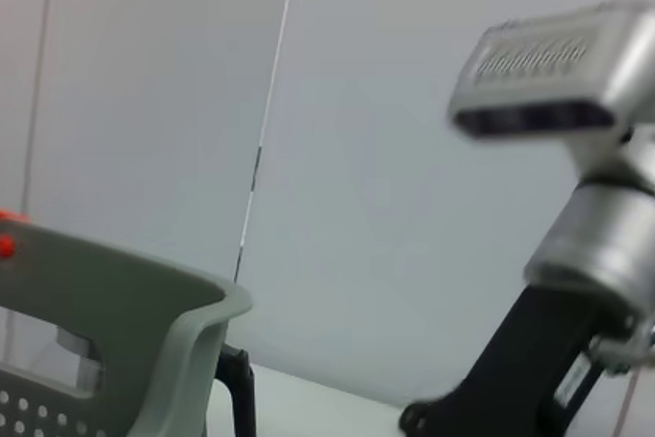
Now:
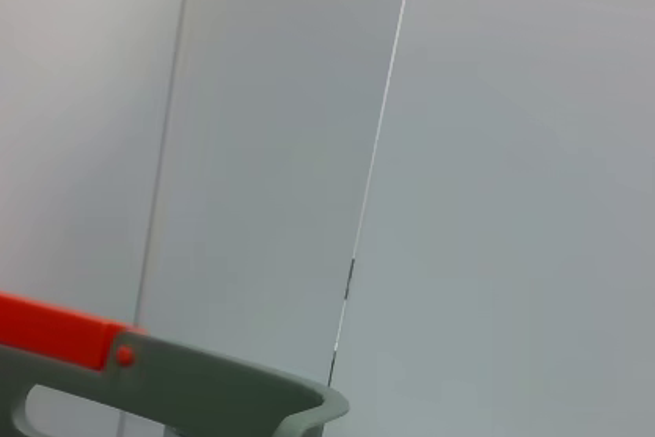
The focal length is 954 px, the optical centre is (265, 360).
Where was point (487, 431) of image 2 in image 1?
[396, 328]
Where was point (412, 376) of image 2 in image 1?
[321, 273]
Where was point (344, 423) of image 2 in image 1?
[252, 322]
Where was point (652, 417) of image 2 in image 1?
hidden
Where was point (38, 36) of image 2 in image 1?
out of view
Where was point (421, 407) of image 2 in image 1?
[330, 305]
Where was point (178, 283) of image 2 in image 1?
[70, 170]
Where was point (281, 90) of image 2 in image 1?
out of view
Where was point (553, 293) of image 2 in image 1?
[465, 186]
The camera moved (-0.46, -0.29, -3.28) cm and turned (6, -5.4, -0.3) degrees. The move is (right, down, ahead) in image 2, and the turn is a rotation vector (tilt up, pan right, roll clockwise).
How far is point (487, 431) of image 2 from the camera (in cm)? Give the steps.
In image 1: (396, 328)
Lens distortion: small
Corrected for the turn = (396, 328) rotated by (-6, 5.4, 0.3) degrees = (489, 429)
Shift in x = 489 − 487 = 2 px, too small to triangulate
Depth by eye ≈ 92.7 cm
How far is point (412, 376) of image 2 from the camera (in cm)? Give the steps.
In image 1: (321, 273)
Lens distortion: small
Corrected for the turn = (321, 273) rotated by (-6, 5.4, 0.3) degrees = (412, 373)
Shift in y = 373 − 376 = -3 px, too small to triangulate
Depth by eye ≈ 95.8 cm
